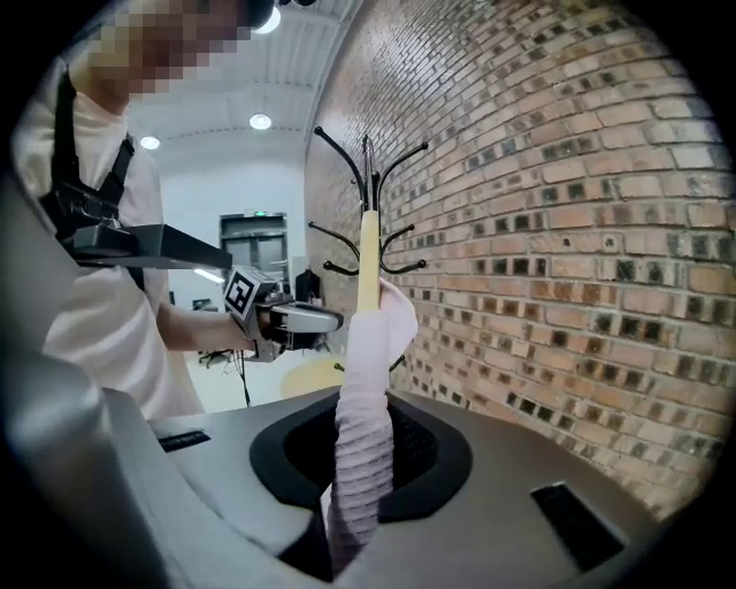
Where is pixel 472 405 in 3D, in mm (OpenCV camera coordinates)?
(420, 458, 584)

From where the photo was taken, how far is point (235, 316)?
25.1 cm

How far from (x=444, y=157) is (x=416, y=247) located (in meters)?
0.42

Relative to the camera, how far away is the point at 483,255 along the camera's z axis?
1.708 ft

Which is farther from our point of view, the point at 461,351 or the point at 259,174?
the point at 259,174

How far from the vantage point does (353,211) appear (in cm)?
141.7

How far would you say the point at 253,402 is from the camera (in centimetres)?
163.1

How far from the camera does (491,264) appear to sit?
0.50m

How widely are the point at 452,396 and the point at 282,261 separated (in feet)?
15.17

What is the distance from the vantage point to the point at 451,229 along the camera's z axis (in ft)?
2.04

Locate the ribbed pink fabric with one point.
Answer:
(362, 460)

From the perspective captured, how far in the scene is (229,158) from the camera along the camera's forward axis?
2871mm

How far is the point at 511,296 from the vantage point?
1.482ft

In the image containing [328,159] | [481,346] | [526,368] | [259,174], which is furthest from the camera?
[259,174]

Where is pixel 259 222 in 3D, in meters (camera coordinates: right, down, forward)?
(-2.763, -1.795, 3.732)

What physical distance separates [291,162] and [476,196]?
510.6cm

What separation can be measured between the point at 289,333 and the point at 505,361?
0.64 metres

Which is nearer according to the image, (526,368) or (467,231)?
(526,368)
